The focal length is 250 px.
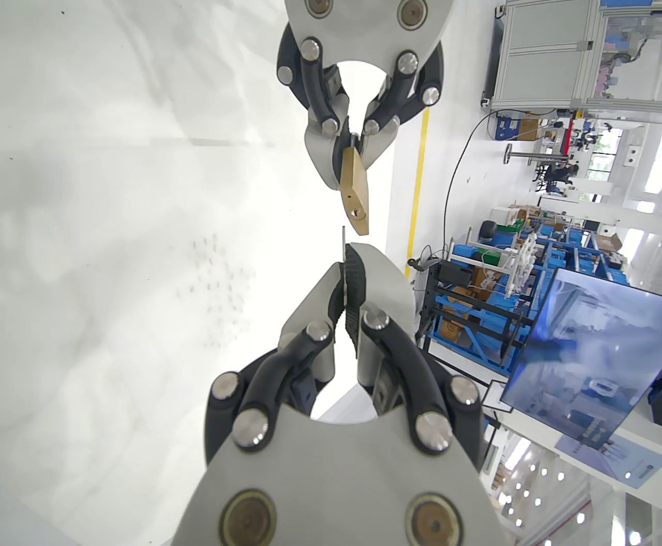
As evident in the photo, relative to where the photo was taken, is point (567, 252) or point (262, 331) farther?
point (567, 252)

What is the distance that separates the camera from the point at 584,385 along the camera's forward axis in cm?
166.9

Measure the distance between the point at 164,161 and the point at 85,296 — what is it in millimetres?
136

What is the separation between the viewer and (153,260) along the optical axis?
225 mm

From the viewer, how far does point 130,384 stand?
9.49 inches

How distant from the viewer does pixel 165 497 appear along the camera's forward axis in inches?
12.36

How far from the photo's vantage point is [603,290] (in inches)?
56.35

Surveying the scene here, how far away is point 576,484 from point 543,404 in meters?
5.986

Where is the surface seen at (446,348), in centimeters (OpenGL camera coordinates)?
(139.5, -109.6, -309.7)

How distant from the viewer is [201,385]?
0.302 m

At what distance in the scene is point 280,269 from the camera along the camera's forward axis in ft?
1.112

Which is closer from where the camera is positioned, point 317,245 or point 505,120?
point 317,245

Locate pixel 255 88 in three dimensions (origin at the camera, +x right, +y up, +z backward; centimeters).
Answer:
(-8.3, 18.0, -24.6)

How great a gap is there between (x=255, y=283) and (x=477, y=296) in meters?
3.082

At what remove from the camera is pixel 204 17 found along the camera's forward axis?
0.639ft

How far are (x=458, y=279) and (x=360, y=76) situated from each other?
221.5 cm

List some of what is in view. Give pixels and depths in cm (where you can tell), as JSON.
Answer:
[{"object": "key", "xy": [343, 244]}, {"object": "lit screen", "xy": [584, 361], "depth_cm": 162.0}, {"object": "keyhole", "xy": [355, 211]}, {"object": "padlock", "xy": [354, 189]}]

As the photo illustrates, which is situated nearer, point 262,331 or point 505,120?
point 262,331
